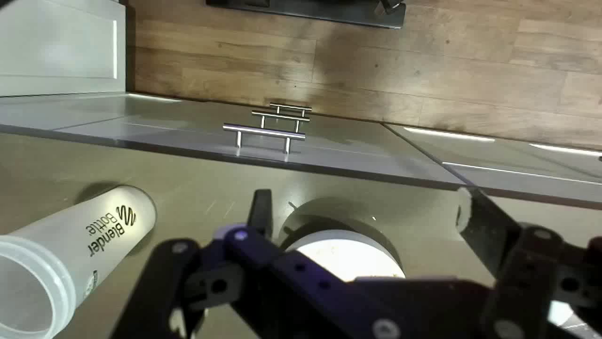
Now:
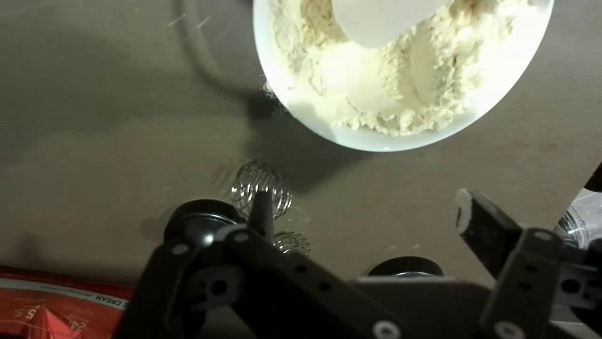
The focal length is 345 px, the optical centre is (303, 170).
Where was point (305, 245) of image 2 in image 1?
out of view
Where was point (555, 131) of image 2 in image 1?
out of view
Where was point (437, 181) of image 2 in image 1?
out of view
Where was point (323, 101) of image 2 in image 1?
out of view
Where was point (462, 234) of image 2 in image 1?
on the gripper
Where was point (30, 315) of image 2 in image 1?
out of view
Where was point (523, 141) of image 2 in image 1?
out of view
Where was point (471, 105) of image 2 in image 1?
out of view
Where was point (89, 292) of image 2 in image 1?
out of view
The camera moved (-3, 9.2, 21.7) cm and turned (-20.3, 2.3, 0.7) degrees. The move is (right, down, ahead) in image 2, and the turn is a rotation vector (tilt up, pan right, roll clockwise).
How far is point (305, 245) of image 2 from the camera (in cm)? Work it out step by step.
Same point in image 1: out of view, so can't triangulate
Estimated depth ≈ 39.2 cm
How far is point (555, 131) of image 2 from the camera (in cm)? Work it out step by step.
Same point in image 1: out of view, so can't triangulate
Estimated depth ≈ 30.8 cm
